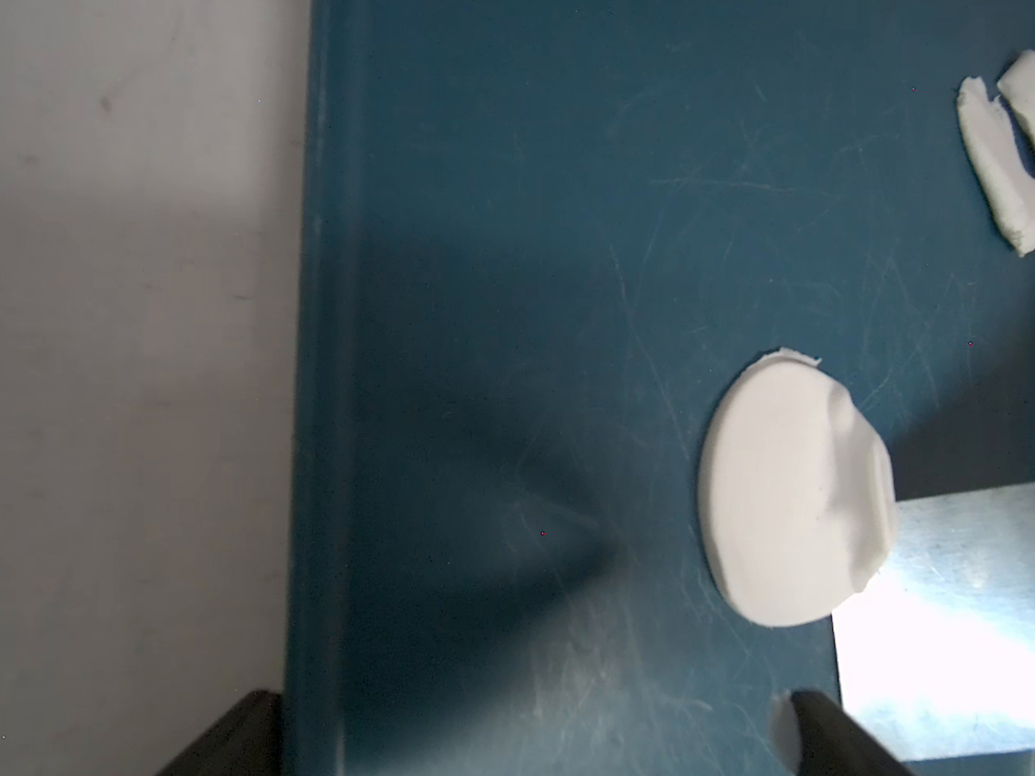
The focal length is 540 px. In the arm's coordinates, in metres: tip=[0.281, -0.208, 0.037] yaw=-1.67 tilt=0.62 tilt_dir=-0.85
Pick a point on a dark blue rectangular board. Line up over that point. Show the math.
Dark blue rectangular board: pixel (639, 174)
Spot straight below the gripper: (503, 663)
Error right in the image ~ 0.032 m
Error up in the image ~ 0.099 m
Image right, in the arm's axes = (cos(yaw), sin(yaw)) = (cos(-1.67), sin(-1.67)) = (-0.099, -0.995)
Image up, in the arm's axes = (-sin(yaw), cos(yaw)) = (0.995, -0.099)
Move = error right * image right + error up * image up = 0.032 * (-0.099, -0.995) + 0.099 * (0.995, -0.099) = (0.095, -0.042) m
Goal = tip + move = (0.281, -0.208) + (0.095, -0.042) = (0.376, -0.250) m
Distance to move = sqrt(0.095**2 + (-0.042)**2) = 0.104 m
Lined up already (within 0.02 m)? 0.104 >= 0.02, so no
